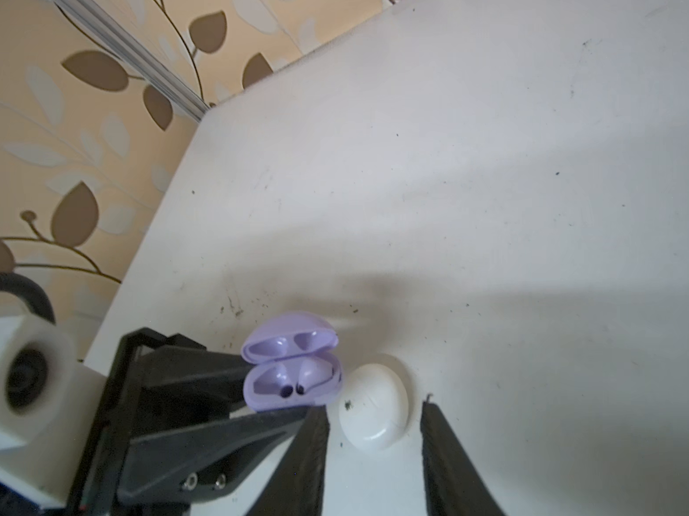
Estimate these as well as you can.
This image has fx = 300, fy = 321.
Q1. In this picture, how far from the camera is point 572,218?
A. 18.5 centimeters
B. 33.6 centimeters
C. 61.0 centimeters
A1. A. 18.5 centimeters

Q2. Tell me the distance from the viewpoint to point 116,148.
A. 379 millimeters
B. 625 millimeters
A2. B. 625 millimeters

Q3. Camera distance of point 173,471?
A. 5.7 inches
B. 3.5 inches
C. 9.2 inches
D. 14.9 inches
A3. A. 5.7 inches

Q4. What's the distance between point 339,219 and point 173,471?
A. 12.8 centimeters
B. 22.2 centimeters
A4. B. 22.2 centimeters

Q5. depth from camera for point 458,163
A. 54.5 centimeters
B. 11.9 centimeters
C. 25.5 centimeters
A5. C. 25.5 centimeters

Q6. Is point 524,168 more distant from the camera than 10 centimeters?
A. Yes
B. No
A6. A. Yes

